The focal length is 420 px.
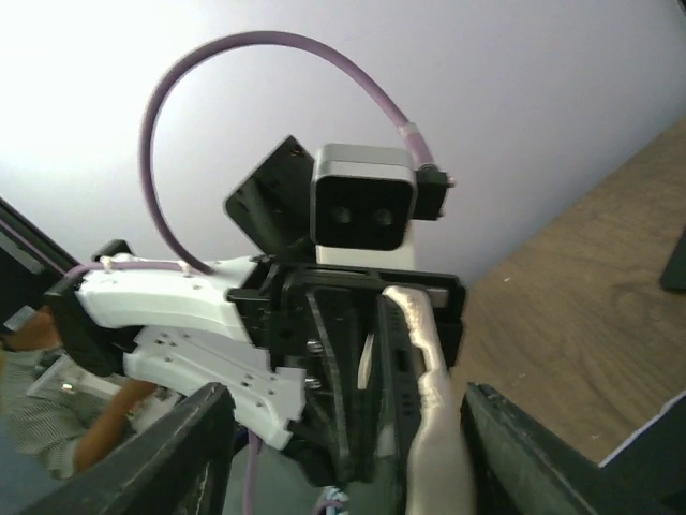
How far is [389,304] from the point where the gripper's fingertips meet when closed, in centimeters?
4.5

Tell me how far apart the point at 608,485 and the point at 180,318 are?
36.8 cm

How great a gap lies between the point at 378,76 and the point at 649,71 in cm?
43.6

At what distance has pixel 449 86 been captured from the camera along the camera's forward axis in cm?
65.8

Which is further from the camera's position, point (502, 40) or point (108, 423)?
point (108, 423)

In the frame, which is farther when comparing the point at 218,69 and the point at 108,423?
the point at 108,423

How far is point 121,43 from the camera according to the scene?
24.17 inches

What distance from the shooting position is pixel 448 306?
0.218 m

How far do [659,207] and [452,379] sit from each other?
33.9 cm

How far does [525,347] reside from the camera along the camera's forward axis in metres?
0.509

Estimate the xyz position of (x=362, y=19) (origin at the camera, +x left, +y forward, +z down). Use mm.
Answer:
(-33, 619, -354)

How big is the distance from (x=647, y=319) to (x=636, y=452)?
0.493 ft

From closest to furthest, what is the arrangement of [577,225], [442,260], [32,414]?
[577,225], [442,260], [32,414]

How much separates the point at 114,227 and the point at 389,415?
0.743 m

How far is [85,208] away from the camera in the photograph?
70.2 cm

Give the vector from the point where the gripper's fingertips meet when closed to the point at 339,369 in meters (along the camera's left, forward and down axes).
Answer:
(0.002, 0.071, 0.010)

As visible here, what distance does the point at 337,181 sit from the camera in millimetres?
168

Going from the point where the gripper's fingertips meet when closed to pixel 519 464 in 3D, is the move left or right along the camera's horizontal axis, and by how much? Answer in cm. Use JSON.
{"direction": "right", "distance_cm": 2.7}

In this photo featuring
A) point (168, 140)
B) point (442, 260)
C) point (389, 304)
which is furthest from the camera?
point (442, 260)

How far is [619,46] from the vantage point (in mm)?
650

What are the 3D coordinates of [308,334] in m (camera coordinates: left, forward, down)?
(0.017, 0.217, 0.040)

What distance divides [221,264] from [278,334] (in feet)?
0.567

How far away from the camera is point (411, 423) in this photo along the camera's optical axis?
88mm

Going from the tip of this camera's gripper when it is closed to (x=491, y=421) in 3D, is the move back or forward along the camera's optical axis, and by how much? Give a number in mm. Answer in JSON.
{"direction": "back", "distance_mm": 18}

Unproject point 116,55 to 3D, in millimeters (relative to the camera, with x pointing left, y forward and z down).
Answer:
(336, 619, -302)

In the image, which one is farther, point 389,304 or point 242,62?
point 242,62

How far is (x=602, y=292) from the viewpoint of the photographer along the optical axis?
48.5 cm
